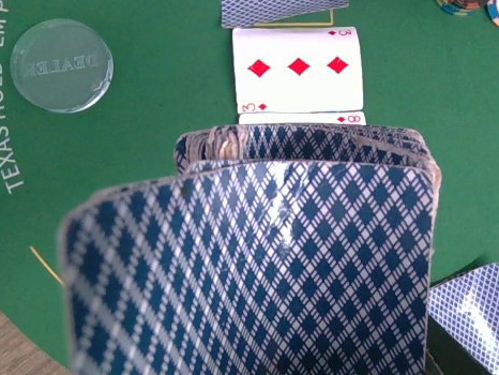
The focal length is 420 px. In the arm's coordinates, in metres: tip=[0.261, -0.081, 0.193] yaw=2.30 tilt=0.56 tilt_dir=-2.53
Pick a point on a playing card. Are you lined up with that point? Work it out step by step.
Playing card: pixel (297, 69)
Where the gripper would land: (287, 248)
Offset right in the image ≈ 0.007 m
Offset up in the image ≈ 0.119 m
Image right, in the arm's axes = (cos(yaw), sin(yaw)) = (cos(2.30), sin(2.30)) = (-0.666, 0.746)
Image up, in the arm's axes = (-sin(yaw), cos(yaw)) = (-0.746, -0.666)
Move = offset right × image right + offset up × image up = 0.007 × (-0.666, 0.746) + 0.119 × (-0.746, -0.666) = (-0.093, -0.074) m
Goal = tip + move = (0.261, -0.081) + (-0.093, -0.074) = (0.168, -0.155) m
Distance to move = √((-0.093)² + (-0.074)²) = 0.119 m
Lined up (within 0.02 m)? 0.119 ≥ 0.02, so no
